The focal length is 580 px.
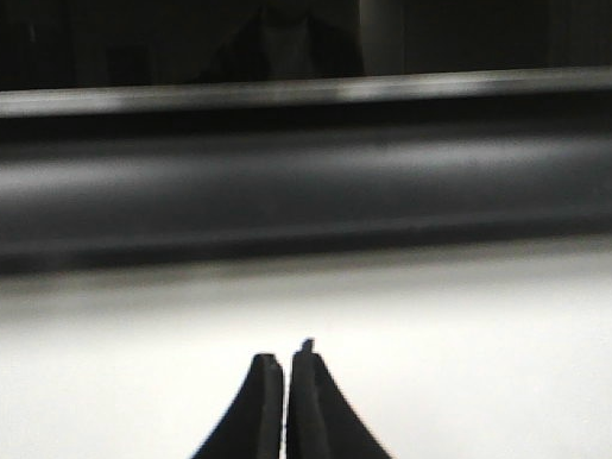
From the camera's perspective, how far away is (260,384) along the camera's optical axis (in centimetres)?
9.2

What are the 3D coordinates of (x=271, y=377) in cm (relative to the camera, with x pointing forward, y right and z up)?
(9.5, -0.6, -2.4)

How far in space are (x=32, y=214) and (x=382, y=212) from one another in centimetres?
24.3

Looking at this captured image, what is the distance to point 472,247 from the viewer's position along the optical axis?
505 millimetres

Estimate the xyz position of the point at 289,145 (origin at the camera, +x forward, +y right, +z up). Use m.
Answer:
(0.437, -0.013, 0.063)

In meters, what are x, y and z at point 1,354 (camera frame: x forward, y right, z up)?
(0.459, -0.240, -0.099)

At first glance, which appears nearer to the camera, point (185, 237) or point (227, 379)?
point (185, 237)

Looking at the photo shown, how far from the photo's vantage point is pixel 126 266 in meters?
0.402

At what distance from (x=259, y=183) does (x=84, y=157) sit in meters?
0.124

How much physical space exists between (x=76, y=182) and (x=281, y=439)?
0.357m

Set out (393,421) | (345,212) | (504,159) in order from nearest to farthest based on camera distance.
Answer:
(345,212), (504,159), (393,421)

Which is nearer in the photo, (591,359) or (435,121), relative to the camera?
(435,121)

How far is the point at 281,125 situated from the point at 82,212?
156 millimetres

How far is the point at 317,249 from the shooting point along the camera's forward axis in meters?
0.419

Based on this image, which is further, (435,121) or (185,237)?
(435,121)

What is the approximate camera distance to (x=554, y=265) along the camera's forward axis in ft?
1.703

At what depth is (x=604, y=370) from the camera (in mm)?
539

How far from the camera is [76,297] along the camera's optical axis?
1.509 ft

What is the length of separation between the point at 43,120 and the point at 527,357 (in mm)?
440

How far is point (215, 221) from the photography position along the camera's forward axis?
409 mm

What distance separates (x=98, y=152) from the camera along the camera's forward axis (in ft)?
1.347

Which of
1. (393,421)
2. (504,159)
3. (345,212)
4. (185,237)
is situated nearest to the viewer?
(185,237)

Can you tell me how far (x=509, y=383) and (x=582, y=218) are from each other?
16.8 cm
